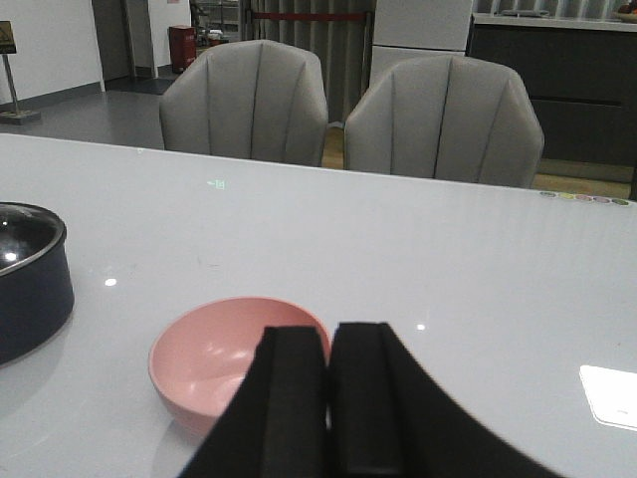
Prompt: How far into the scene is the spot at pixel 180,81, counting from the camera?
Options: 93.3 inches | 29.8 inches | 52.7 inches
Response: 52.7 inches

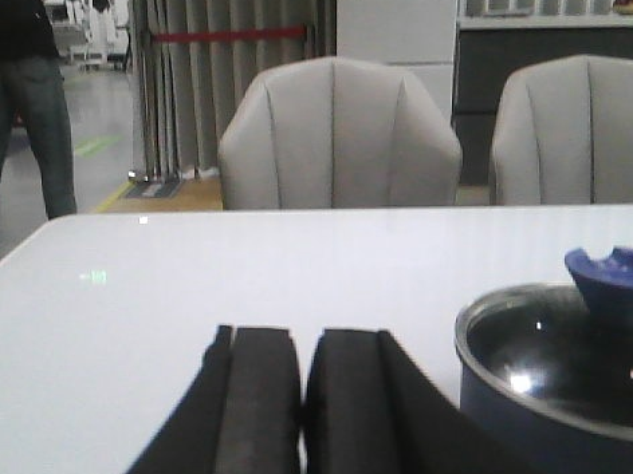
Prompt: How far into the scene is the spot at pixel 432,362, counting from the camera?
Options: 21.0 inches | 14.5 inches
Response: 21.0 inches

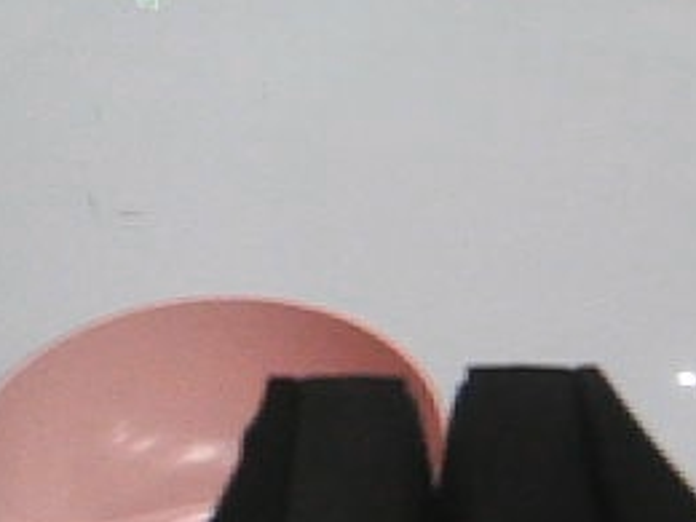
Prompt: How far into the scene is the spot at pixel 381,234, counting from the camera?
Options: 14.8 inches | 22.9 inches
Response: 22.9 inches

